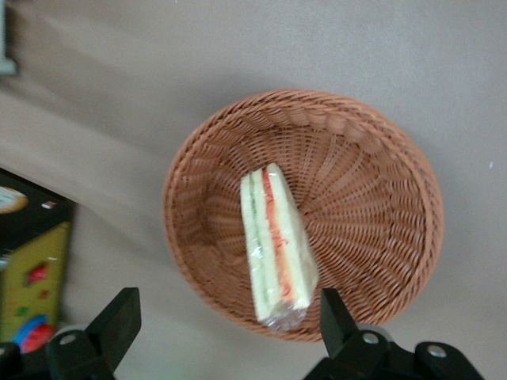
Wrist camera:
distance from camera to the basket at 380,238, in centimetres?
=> 35.2 cm.
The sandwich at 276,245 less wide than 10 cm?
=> Yes.
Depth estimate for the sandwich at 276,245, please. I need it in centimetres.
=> 29.1 cm.
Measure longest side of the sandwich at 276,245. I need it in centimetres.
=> 16.2 cm.
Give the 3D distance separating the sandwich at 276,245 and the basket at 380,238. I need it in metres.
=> 0.138 m.
